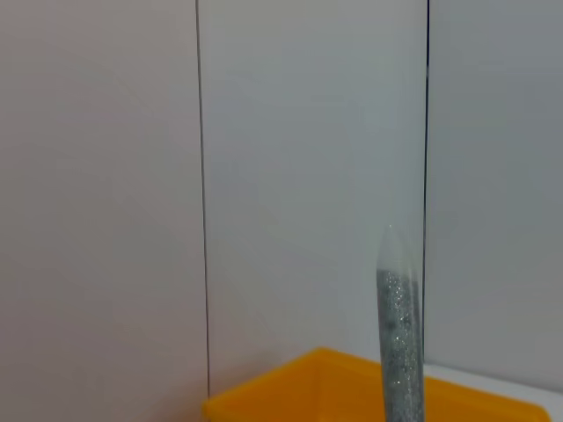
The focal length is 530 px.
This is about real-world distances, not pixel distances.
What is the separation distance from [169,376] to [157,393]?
0.045 feet

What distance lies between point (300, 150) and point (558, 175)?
1.097 feet

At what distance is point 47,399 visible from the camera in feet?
1.064

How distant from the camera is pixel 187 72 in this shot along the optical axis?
1.286 feet

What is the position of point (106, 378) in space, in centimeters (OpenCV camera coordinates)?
(-11.1, 10.9, 35.6)

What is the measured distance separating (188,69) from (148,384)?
0.750ft

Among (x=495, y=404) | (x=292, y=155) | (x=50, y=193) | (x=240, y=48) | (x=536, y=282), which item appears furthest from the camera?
(x=536, y=282)

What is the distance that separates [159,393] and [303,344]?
17.7 cm

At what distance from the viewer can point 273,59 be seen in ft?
1.527

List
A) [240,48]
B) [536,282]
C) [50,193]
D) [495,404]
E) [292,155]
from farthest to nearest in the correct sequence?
[536,282]
[292,155]
[240,48]
[495,404]
[50,193]

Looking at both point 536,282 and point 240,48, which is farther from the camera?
point 536,282

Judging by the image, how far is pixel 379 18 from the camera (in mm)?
604

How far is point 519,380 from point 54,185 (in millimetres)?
614

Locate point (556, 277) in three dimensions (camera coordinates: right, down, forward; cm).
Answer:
(33.6, 7.7, 64.7)

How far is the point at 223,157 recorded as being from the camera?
0.425 metres

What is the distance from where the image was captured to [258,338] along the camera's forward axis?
1.552 feet

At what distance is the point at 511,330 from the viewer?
0.686 metres

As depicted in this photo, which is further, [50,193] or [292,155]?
[292,155]

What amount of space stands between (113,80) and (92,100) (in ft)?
0.067

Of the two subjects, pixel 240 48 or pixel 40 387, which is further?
pixel 240 48

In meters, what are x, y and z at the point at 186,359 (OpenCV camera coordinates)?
(-0.068, 0.111, 0.409)

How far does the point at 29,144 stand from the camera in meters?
0.306

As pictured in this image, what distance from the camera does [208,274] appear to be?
42.2cm
